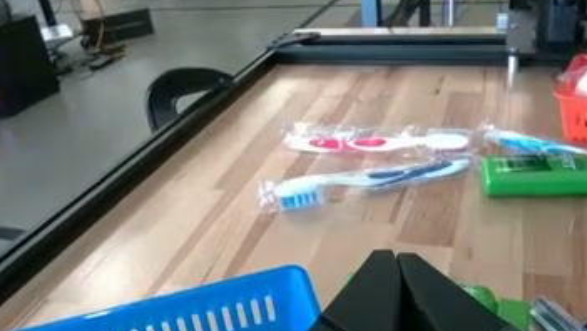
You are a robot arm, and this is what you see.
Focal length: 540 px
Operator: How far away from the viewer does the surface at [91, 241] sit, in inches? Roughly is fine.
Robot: 17 in
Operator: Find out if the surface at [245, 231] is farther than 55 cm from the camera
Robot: no
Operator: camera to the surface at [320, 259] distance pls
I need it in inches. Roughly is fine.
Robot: 14 in
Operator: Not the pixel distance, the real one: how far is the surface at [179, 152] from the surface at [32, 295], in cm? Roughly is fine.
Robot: 21 cm
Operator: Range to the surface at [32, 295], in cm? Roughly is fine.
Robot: 37 cm
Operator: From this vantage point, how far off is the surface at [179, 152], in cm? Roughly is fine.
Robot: 55 cm
